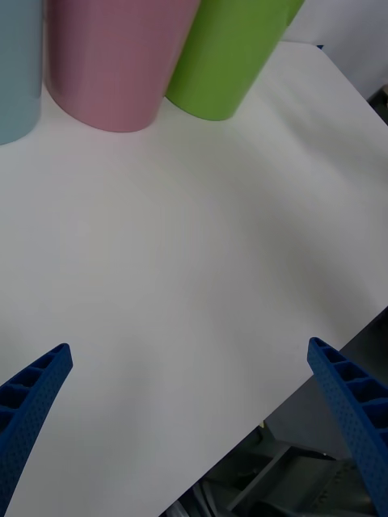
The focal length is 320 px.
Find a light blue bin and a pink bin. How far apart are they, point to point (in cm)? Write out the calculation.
Light blue bin: at (20, 27), depth ≈ 24.4 cm
Pink bin: at (109, 65), depth ≈ 32.4 cm
Difference across the image ≈ 5.2 cm
Depth difference = 32.4 − 24.4 = 8.0 cm
Straight-line distance = √(difference across the image² + depth difference²) = √(5.2² + 8.0²) = 9.5 cm
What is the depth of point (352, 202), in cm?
56.0
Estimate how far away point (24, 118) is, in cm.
32.8
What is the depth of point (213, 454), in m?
0.29
